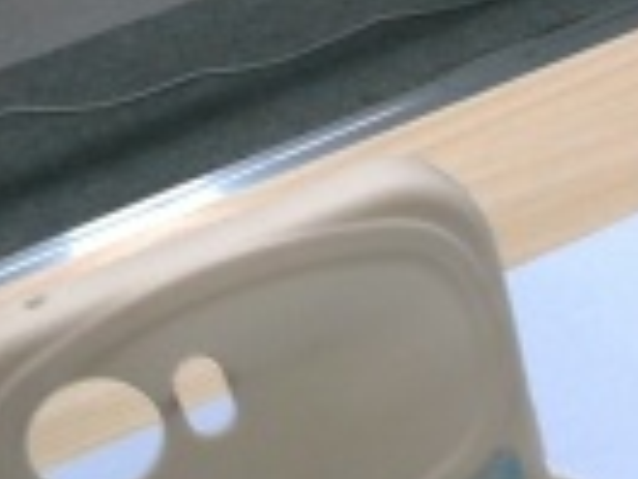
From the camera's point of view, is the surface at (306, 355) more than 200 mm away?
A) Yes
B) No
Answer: B) No
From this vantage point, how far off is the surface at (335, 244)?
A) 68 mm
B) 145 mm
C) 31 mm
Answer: B) 145 mm
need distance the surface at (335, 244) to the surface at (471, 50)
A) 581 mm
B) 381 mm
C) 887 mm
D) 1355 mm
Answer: D) 1355 mm
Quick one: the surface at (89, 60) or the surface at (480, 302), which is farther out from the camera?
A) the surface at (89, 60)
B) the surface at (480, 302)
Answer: A) the surface at (89, 60)
